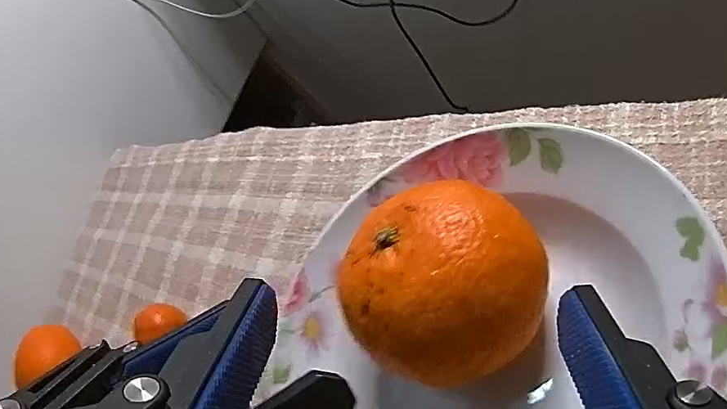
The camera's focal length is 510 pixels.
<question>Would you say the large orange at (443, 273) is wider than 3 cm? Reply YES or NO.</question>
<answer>YES</answer>
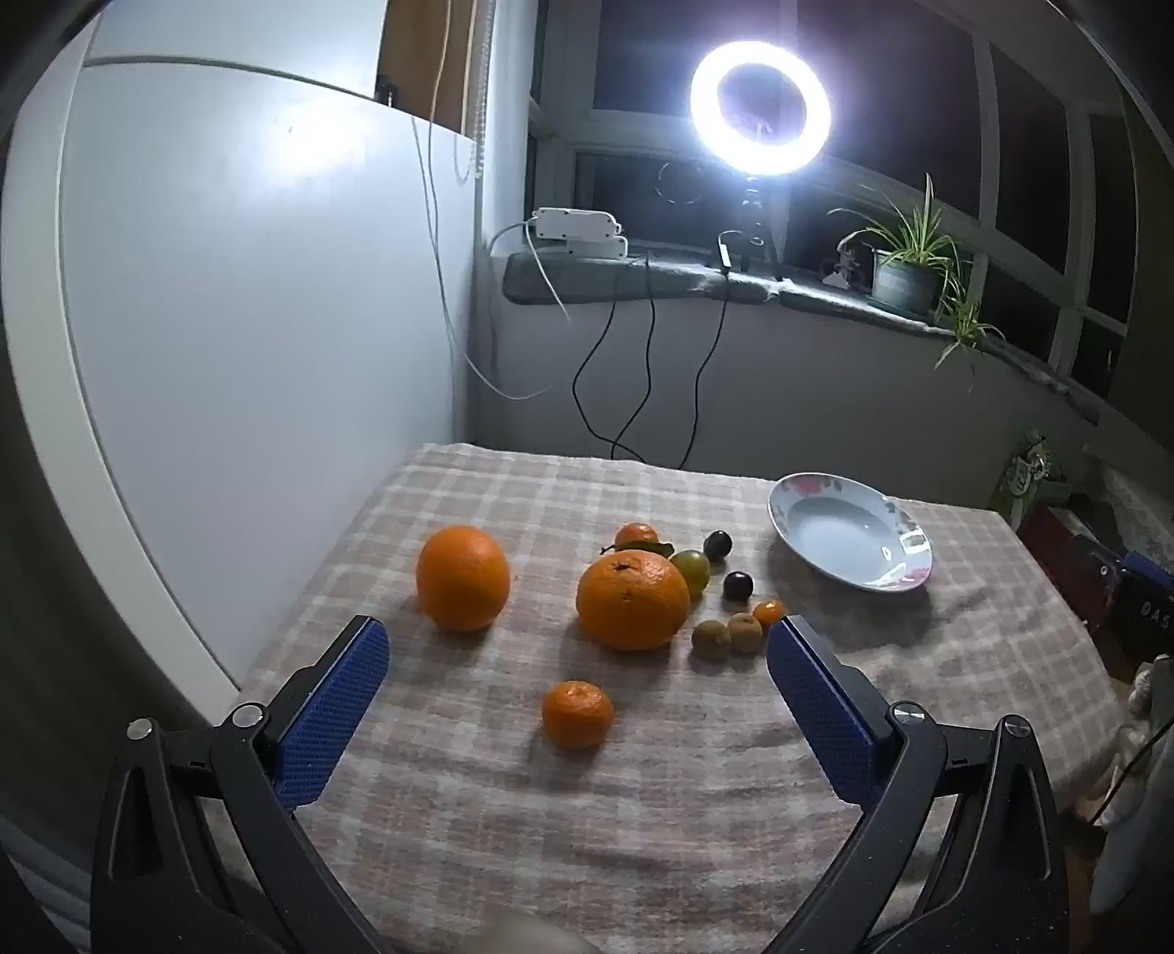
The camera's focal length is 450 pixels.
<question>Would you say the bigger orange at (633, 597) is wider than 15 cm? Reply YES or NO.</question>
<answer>NO</answer>
